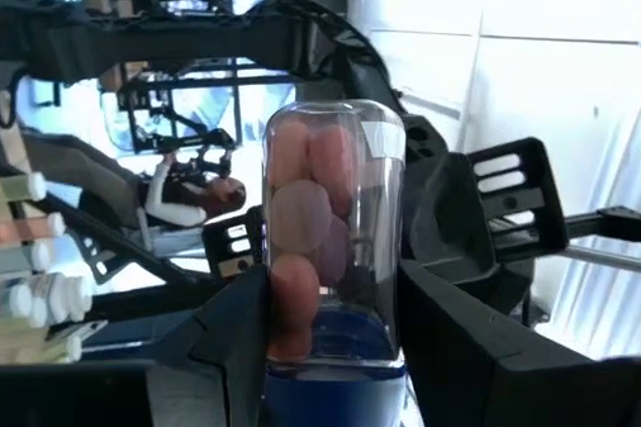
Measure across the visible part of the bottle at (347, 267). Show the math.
Real span ≈ 2.9 cm
Edge pixels: (270, 267), (397, 267)
Apparent span = 397 - 270 = 127 px
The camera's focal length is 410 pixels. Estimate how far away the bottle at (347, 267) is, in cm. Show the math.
Distance from the camera = focal length · real span / apparent span = 410 · 2.9 / 127 = 9.4 cm
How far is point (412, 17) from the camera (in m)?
3.679
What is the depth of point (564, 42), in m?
2.332
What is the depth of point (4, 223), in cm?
43.0
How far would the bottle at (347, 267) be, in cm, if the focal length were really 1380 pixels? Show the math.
Distance from the camera = focal length · real span / apparent span = 1380 · 2.9 / 127 = 31.5 cm
